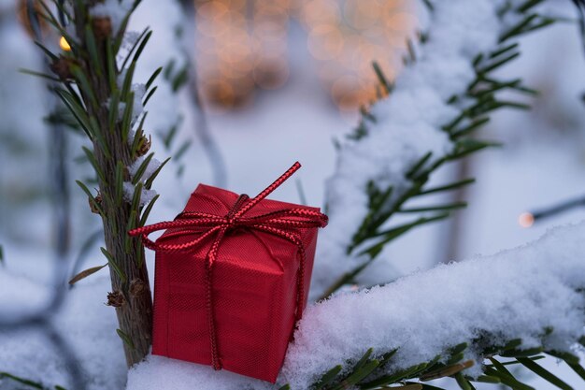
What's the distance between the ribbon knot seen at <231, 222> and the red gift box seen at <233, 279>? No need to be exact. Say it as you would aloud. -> Nineteen millimetres.
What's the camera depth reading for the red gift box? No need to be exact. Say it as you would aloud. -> Two hundred sixteen millimetres.
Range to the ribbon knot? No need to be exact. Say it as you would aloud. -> Two hundred twenty-six millimetres.
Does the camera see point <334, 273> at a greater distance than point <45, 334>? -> Yep.
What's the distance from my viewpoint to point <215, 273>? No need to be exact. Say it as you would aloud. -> Two hundred seventeen millimetres.
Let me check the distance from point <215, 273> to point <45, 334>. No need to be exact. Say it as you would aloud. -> Sixty millimetres.
